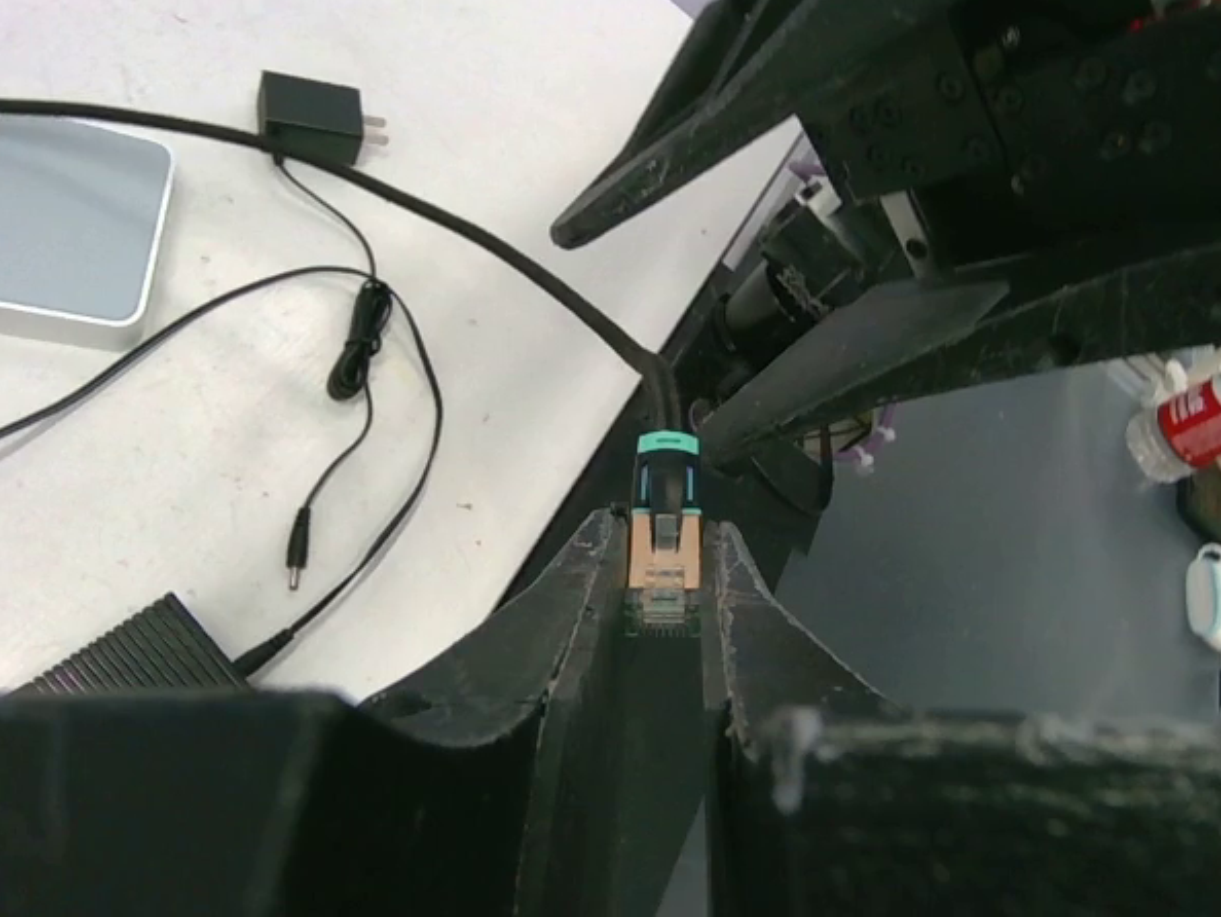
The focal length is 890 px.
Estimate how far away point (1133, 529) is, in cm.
71.5
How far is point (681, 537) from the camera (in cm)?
14.1
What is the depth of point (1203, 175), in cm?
16.3
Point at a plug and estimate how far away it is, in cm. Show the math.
Location: (313, 120)
Edges: (257, 107), (384, 134)
Apparent size = √((384 − 257)² + (134 − 107)²) = 130 px
Real size ≈ 7.2 cm
Depth = focal length × real size / apparent size = 890 × 7.2 / 130 = 49.3 cm
